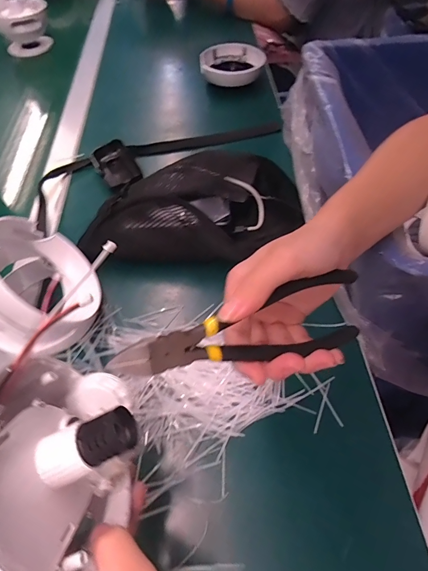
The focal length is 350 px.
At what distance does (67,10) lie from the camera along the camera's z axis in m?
1.025

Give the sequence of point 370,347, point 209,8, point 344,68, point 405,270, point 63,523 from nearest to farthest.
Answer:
1. point 63,523
2. point 405,270
3. point 370,347
4. point 344,68
5. point 209,8

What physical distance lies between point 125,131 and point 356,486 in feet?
2.436

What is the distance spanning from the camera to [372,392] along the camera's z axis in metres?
0.333

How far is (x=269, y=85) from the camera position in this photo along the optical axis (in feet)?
2.265

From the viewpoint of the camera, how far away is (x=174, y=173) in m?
0.496

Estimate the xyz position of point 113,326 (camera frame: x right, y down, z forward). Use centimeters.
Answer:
(-10.9, 4.5, 37.8)

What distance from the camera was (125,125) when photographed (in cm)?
76.0

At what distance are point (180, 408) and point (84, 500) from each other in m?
0.131

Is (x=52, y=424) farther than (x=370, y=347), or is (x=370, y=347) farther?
(x=370, y=347)

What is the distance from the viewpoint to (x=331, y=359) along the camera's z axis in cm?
21.5

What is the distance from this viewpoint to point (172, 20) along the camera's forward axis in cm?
97.1

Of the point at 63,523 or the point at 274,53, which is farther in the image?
the point at 274,53

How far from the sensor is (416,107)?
0.578 meters

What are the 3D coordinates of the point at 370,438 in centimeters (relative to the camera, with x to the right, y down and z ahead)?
(13.5, 13.3, 30.6)

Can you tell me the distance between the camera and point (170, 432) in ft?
1.026

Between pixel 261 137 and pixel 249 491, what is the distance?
0.508m

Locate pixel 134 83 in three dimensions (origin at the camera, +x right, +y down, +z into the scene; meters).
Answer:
(-0.179, -0.456, 0.789)

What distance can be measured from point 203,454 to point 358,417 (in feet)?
0.467

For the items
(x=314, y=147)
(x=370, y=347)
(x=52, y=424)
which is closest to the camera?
(x=52, y=424)

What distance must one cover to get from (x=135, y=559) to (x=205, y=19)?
3.639 feet

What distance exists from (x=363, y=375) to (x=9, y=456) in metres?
0.299
